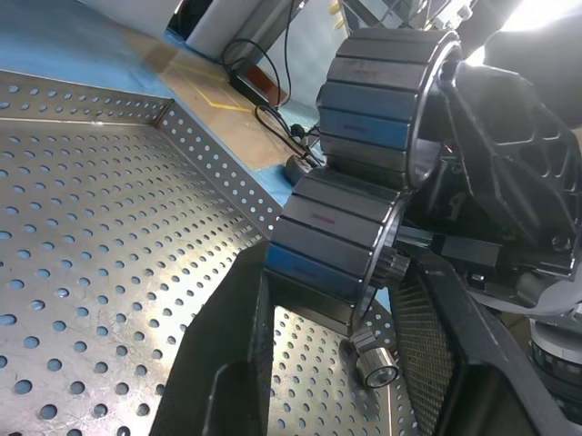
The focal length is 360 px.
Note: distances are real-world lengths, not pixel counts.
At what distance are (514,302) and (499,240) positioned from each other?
2.6cm

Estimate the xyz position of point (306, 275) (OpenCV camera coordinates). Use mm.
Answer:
(4, 12, 79)

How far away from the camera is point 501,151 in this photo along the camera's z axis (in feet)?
0.264

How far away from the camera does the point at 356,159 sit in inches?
3.48

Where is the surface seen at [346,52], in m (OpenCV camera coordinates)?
(0.014, -0.042, 0.088)

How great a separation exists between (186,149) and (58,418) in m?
0.319

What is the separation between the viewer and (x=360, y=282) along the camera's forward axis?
0.247ft

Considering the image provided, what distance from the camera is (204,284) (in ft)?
0.881

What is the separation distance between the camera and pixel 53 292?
177 millimetres

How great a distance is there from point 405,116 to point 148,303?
0.635ft

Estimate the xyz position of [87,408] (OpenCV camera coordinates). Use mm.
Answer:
(-88, 82, 152)

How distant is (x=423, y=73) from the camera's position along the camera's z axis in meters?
0.077

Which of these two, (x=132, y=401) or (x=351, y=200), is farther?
(x=132, y=401)

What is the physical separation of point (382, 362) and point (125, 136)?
32.6 cm

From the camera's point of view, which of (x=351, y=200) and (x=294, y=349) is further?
(x=294, y=349)

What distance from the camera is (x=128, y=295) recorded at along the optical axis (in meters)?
0.210

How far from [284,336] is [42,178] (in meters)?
0.211

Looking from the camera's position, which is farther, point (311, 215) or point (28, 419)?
point (28, 419)

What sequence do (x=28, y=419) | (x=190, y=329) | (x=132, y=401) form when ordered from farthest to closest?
(x=132, y=401) > (x=28, y=419) > (x=190, y=329)

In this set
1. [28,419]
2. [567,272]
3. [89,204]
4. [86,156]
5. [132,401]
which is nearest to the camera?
[567,272]

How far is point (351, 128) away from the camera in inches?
3.35

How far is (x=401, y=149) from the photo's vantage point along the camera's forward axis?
0.080 m

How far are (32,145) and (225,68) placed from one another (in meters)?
0.775
